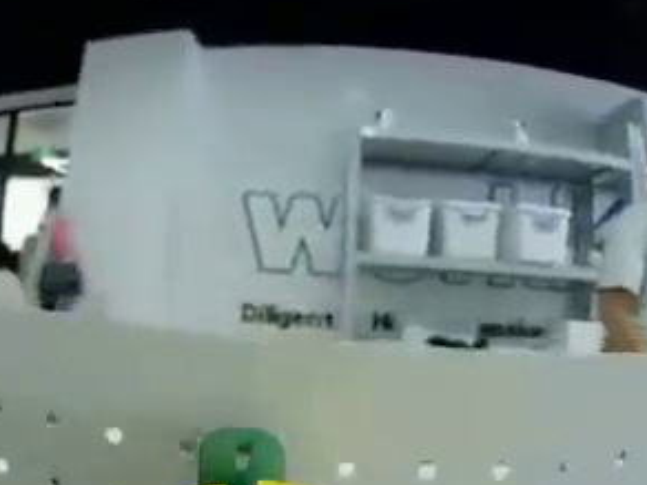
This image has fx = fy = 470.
Q1. Which is nearer in depth, the green hook at 240,457 or the point at 105,169?
A1. the green hook at 240,457

Q2. Distance of the point at 229,133 from the lens, in meters?
A2. 2.70 metres

Q3. The point at 608,191 farther than the point at 178,339 by, in meters?
A3. 2.50 metres

